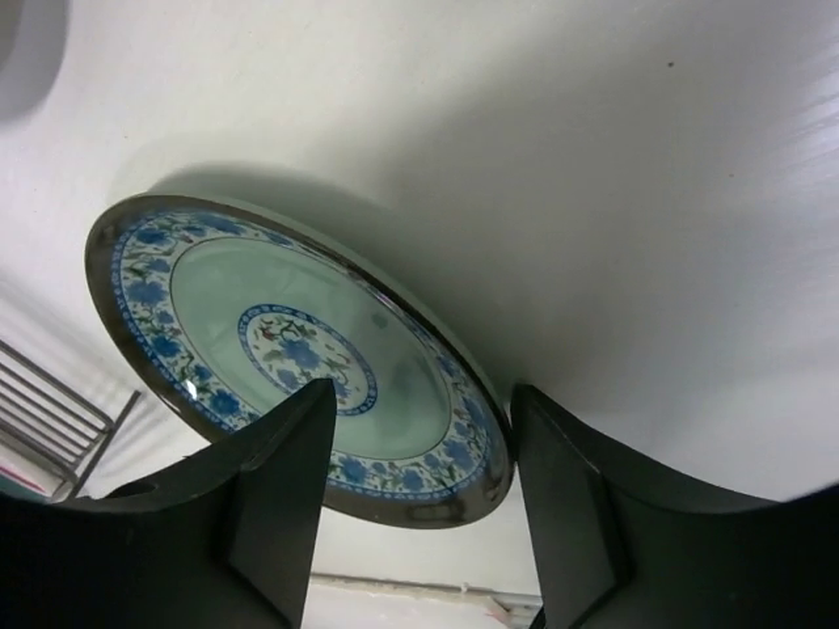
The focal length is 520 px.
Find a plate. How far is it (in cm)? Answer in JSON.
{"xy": [231, 304], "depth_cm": 16.0}
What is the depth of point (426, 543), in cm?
25.0
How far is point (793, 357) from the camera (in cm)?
10.4
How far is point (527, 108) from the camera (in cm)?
9.1
